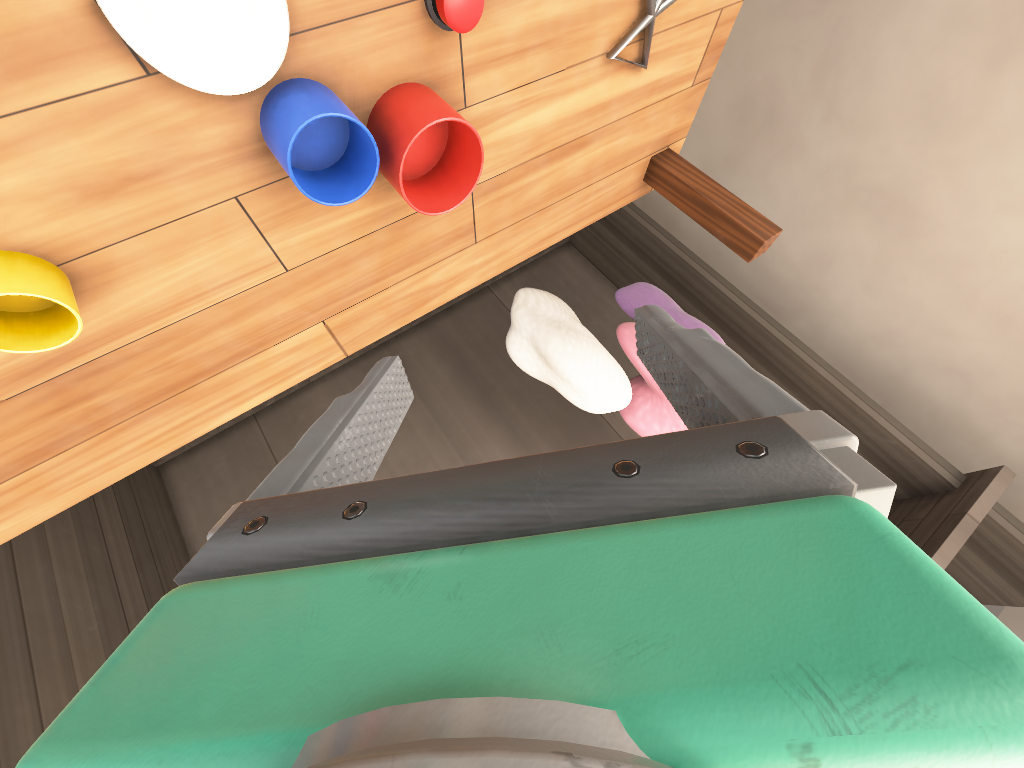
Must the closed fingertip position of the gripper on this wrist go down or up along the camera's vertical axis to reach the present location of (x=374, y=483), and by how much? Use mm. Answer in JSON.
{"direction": "down", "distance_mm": 34}

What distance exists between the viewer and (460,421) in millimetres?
1653

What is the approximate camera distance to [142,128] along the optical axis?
0.296 metres

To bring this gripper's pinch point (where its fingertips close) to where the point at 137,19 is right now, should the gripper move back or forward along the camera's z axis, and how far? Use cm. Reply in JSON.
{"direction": "forward", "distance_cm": 6.4}

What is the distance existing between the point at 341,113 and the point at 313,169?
0.094 m

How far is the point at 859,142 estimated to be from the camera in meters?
1.350

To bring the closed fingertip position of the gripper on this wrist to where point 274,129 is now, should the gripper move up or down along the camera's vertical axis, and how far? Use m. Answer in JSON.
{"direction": "up", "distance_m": 0.196}

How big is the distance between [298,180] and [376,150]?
0.077 metres

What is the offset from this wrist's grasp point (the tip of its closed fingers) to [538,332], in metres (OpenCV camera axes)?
(0.068, -0.123, 0.849)

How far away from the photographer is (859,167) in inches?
54.54

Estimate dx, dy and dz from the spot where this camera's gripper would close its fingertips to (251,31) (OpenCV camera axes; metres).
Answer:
(-0.195, -0.247, 0.103)

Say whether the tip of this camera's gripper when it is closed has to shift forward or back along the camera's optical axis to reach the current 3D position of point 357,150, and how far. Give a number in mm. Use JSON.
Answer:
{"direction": "forward", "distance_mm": 196}

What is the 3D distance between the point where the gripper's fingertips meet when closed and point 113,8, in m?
0.335

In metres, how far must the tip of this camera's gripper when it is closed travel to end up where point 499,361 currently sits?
1.604

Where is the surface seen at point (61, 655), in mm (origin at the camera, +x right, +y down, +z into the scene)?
(-984, 593, 851)

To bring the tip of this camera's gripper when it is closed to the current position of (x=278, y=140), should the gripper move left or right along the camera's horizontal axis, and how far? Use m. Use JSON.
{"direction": "left", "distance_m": 0.194}

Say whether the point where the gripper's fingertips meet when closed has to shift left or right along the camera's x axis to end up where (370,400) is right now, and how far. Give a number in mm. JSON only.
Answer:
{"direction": "left", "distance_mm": 57}

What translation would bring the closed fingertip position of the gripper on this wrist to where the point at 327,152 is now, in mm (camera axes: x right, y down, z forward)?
(-185, -215, 199)

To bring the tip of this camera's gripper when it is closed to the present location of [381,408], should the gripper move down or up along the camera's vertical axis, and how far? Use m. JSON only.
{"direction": "down", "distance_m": 0.024}

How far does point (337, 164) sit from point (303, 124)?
93 mm
